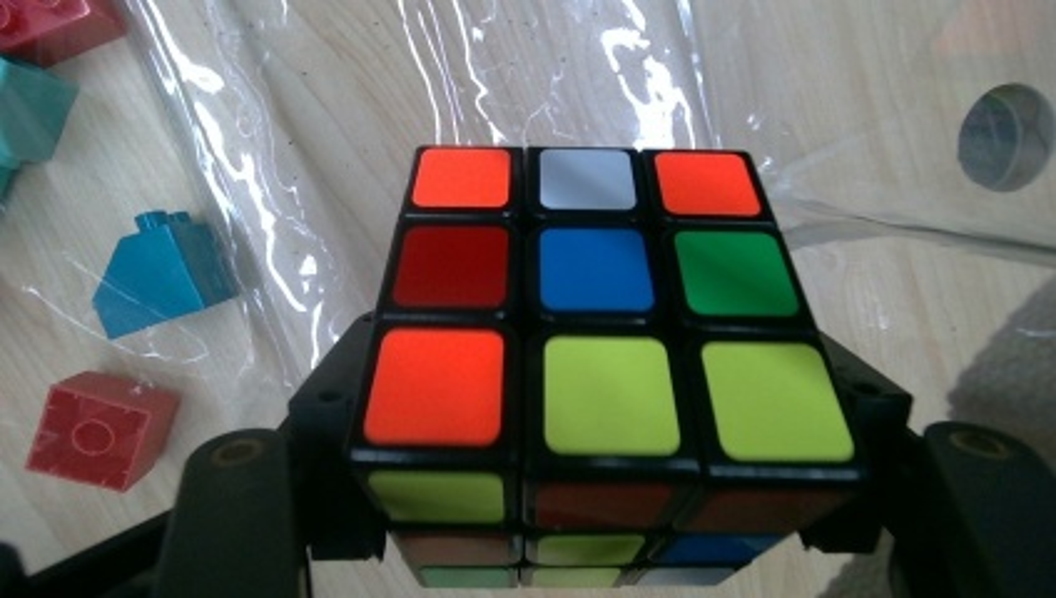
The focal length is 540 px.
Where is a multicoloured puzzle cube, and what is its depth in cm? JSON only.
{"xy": [603, 439], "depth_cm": 6.0}
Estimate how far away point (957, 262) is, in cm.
25.2
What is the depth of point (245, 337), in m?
0.208
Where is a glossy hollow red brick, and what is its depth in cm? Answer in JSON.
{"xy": [108, 417], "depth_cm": 18.4}
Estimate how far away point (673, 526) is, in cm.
7.0
